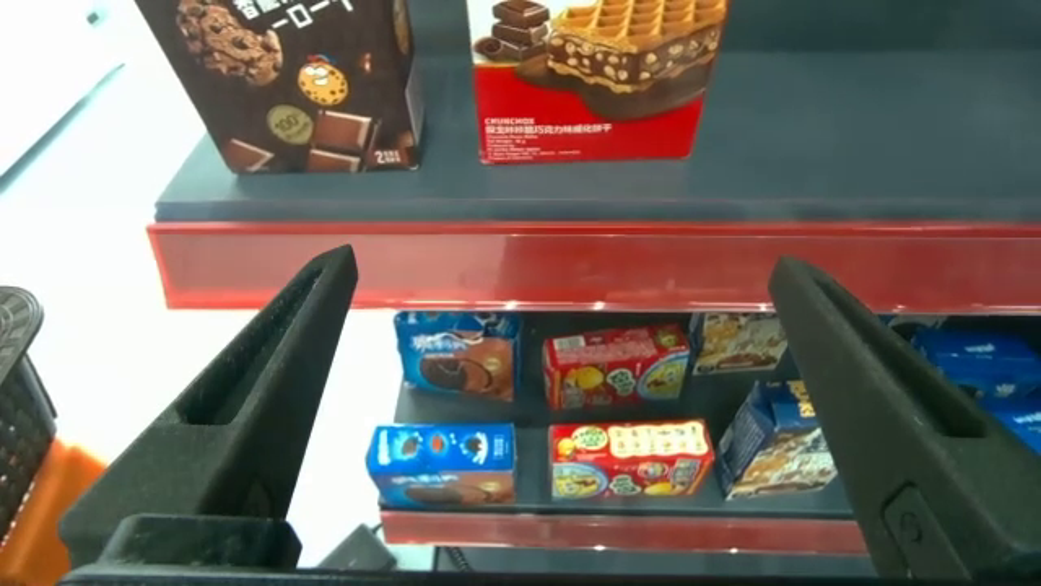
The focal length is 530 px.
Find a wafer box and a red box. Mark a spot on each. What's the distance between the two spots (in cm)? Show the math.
Wafer box: pixel (591, 65), depth ≈ 24.4 cm
Red box: pixel (615, 458), depth ≈ 50.8 cm
Difference in the image plane ≈ 26.5 cm
Depth difference = 50.8 − 24.4 = 26.4 cm
Straight-line distance = √(difference in the image plane² + depth difference²) = √(26.5² + 26.4²) = 37.4 cm
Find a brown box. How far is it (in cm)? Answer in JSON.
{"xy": [295, 70], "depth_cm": 25.4}
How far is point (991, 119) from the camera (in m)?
0.305
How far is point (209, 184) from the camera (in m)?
0.276
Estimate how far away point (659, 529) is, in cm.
54.6
